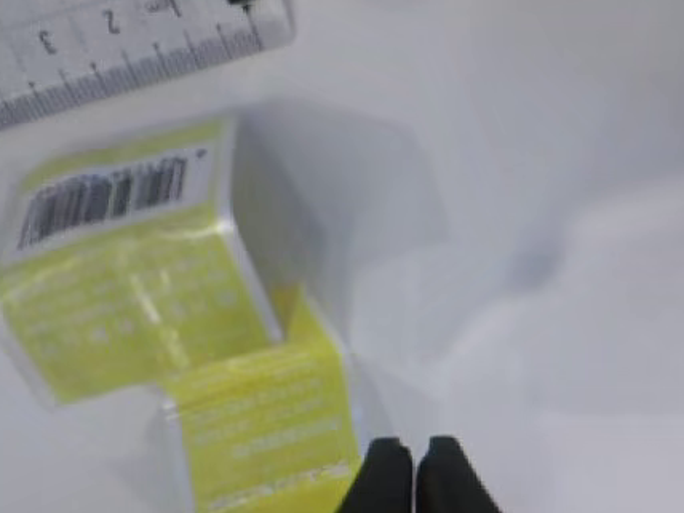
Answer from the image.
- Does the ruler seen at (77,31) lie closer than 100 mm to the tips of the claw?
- yes
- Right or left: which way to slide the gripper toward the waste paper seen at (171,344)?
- left
